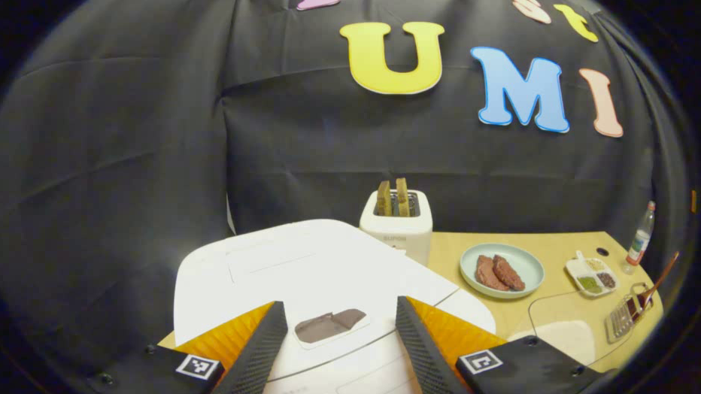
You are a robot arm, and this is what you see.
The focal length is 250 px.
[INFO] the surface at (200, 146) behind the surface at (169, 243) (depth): 0.108 m
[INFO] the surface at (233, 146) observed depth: 0.870 m
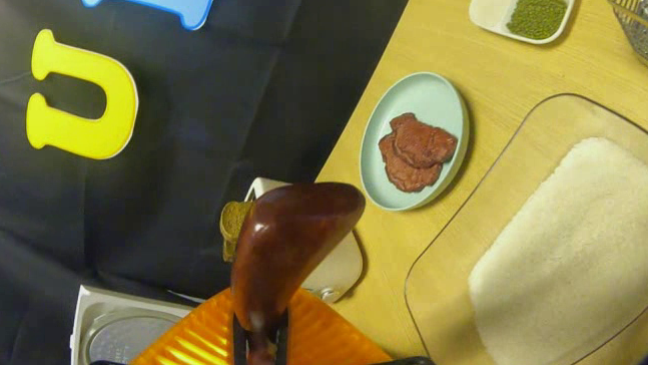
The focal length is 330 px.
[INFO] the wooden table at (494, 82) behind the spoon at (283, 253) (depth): 0.249 m
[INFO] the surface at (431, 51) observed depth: 0.449 m
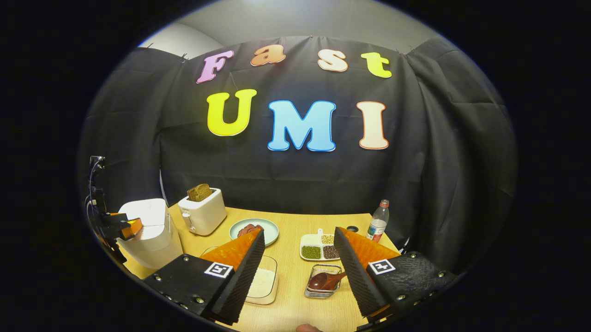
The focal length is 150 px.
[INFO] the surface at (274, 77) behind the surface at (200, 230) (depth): 0.236 m
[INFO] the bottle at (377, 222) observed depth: 0.403 m
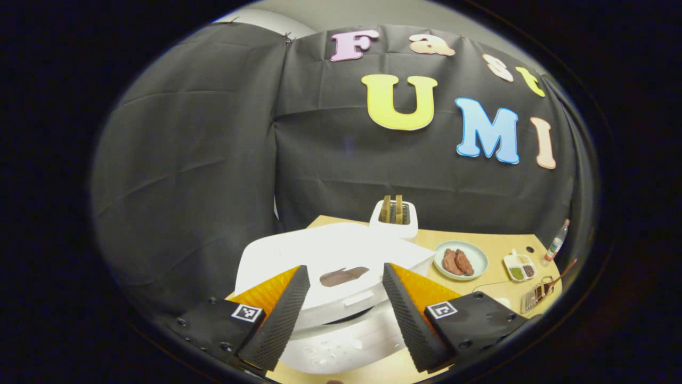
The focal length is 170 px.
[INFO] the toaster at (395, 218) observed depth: 0.478 m
